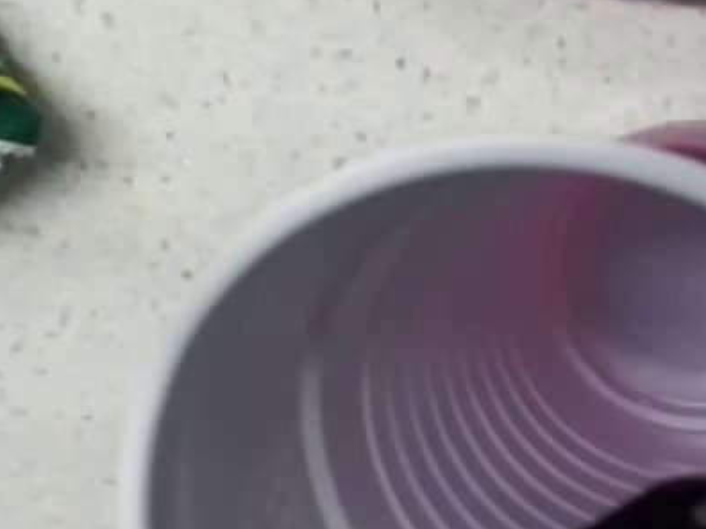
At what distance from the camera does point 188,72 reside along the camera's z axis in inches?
10.44

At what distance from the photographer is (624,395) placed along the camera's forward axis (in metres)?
0.229

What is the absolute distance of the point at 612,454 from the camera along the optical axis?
0.221m

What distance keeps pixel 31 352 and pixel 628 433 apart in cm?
14.0

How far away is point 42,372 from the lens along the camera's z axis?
12.09 inches

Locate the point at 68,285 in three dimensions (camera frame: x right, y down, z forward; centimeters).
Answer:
(-5.7, 0.4, 29.5)

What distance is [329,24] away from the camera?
25.1cm

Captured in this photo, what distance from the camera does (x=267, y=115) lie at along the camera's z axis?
0.863ft

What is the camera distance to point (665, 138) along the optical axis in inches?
8.77

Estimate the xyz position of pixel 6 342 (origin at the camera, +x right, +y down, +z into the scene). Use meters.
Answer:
(-0.072, 0.017, 0.306)

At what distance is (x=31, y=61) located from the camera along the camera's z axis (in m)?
0.276

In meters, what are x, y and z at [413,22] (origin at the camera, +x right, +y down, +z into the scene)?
(0.012, -0.045, 0.245)

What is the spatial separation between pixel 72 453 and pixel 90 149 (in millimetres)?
74

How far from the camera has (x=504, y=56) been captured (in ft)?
0.794

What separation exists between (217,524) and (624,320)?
0.297 ft

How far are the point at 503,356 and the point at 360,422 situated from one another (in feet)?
0.108
